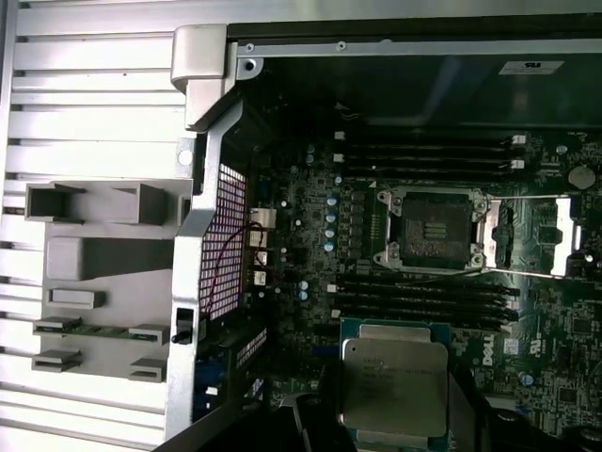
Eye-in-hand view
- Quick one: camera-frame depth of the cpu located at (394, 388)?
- Around 13.6 centimetres.
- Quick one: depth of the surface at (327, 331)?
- Around 31.5 centimetres.
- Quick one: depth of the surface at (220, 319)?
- Around 26.3 centimetres.
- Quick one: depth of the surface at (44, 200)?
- Around 35.7 centimetres.
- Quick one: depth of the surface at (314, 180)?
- Around 32.3 centimetres.
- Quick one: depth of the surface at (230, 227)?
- Around 26.9 centimetres.
